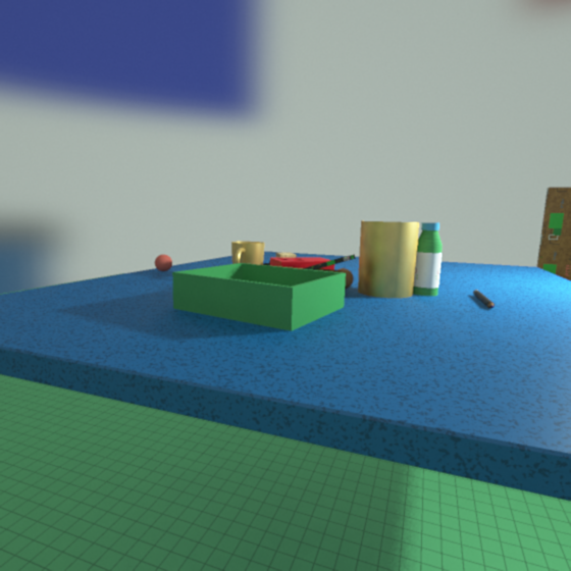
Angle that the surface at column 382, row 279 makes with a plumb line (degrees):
1°
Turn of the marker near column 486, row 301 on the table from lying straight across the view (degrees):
75°
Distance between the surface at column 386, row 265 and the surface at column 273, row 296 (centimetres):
28 centimeters
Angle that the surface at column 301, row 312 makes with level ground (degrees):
90°
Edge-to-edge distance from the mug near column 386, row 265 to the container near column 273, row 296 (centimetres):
11 centimeters
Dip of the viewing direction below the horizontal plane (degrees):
10°
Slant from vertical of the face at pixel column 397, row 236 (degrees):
0°
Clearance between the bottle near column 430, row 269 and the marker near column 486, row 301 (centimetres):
6 centimeters
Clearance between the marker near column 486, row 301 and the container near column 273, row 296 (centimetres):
23 centimeters
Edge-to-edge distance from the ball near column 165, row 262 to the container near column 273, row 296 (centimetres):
29 centimeters
